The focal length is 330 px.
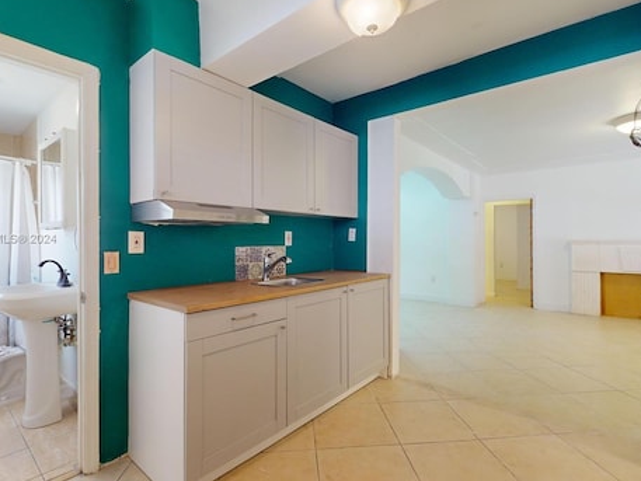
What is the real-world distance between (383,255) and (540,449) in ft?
5.23

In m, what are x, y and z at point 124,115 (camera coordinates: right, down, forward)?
(-1.06, -0.68, 1.81)

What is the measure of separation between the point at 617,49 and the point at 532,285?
15.5ft

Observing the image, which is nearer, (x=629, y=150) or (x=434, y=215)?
(x=629, y=150)

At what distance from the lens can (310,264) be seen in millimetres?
2990

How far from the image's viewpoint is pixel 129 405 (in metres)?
1.80

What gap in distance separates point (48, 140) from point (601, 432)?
436 cm

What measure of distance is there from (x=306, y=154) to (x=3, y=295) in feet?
6.90

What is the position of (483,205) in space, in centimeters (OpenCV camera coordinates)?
(311, -67, 627)

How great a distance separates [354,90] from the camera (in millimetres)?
2876

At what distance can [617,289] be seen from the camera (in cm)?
505

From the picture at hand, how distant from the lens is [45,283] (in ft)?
8.70

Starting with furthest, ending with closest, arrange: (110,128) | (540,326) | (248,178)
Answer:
(540,326), (248,178), (110,128)

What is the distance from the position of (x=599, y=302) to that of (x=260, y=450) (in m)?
5.69

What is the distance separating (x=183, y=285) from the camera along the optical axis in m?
2.06

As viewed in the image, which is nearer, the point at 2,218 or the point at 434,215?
the point at 2,218

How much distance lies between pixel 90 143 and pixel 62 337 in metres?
1.49

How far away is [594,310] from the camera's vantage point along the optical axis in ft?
16.6

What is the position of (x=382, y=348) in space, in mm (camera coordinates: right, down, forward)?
(514, 893, 2728)

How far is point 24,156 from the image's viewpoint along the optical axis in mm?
3258

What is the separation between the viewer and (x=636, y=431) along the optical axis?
78.0 inches

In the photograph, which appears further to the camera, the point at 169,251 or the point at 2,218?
the point at 2,218

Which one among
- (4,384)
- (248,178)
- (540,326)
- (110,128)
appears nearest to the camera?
(110,128)
